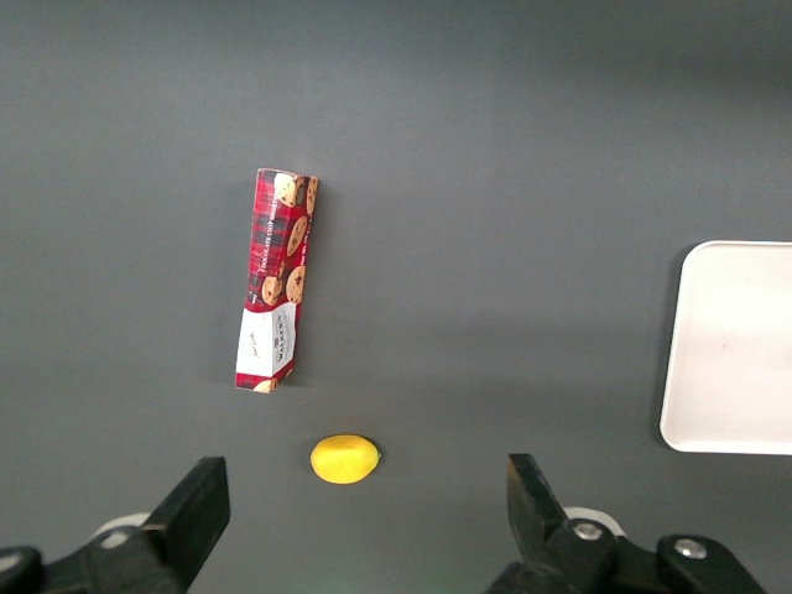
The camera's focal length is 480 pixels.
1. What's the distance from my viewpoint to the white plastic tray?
about 586 mm
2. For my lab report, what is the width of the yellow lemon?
about 56 mm
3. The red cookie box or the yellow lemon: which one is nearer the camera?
the red cookie box
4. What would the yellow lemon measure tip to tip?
about 81 mm
